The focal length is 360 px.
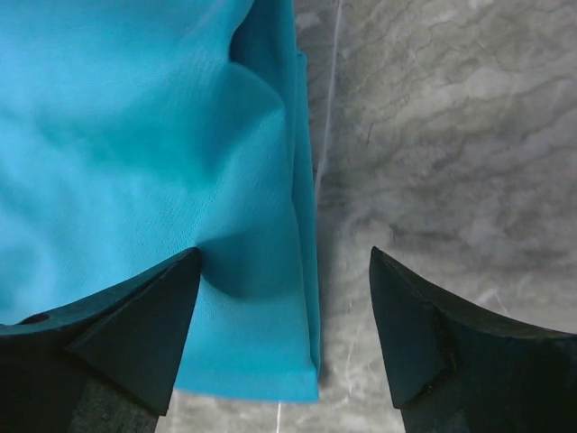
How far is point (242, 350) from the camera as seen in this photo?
17.3cm

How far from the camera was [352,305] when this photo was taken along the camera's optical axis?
0.577 ft

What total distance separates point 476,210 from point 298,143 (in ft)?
0.247

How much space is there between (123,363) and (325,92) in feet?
0.373

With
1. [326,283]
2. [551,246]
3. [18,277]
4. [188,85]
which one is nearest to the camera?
[188,85]

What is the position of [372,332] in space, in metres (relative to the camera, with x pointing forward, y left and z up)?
(0.179, -0.039, -0.059)

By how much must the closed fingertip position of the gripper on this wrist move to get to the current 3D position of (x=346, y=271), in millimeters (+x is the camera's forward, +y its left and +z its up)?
(20, -30, -8)

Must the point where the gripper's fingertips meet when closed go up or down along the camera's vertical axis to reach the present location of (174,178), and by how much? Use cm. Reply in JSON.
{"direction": "up", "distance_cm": 3.3}

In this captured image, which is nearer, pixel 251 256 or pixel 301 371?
pixel 251 256

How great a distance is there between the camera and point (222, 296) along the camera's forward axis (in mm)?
154

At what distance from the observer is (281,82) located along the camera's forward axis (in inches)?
4.36

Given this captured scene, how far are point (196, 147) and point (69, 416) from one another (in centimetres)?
8.0

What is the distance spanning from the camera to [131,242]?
161mm

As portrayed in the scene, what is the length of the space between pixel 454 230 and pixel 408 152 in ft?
0.125

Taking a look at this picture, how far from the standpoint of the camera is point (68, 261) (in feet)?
0.593

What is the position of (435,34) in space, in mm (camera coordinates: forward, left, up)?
(121, -48, 62)

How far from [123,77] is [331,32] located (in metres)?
0.074

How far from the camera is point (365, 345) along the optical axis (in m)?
0.183

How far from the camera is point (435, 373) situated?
0.252 ft

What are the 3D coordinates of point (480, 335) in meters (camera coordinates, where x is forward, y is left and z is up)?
(0.062, -0.033, -0.021)

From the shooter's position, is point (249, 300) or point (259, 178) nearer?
point (259, 178)

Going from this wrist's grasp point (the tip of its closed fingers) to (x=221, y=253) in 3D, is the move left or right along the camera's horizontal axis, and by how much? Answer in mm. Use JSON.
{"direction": "left", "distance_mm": 24}

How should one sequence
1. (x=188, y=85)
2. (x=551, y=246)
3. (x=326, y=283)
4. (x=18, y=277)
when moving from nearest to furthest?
(x=188, y=85) < (x=551, y=246) < (x=326, y=283) < (x=18, y=277)

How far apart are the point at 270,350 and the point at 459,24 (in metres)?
0.155

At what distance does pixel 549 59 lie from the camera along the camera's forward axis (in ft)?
0.374

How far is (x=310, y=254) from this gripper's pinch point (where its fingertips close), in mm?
13

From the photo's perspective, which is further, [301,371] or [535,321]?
[301,371]
